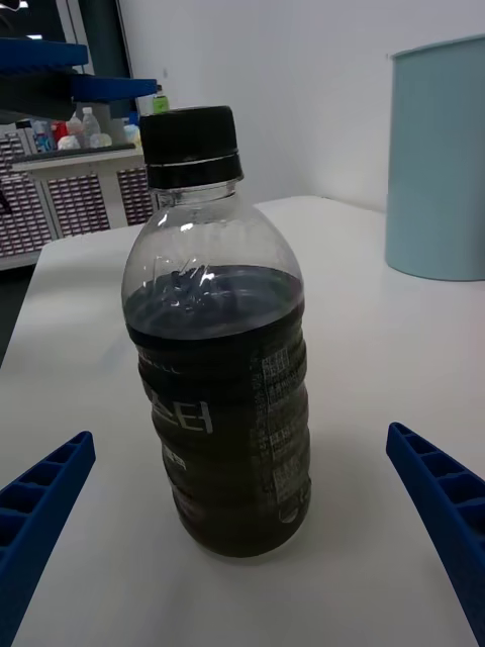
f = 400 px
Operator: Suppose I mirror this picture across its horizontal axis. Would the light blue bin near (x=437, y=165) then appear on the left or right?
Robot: Right.
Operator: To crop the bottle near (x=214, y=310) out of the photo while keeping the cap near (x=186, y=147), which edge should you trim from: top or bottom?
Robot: Bottom.
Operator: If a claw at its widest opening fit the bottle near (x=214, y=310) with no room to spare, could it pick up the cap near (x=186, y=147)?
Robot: Yes.
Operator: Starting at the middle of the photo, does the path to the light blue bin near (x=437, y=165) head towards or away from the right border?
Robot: Towards.
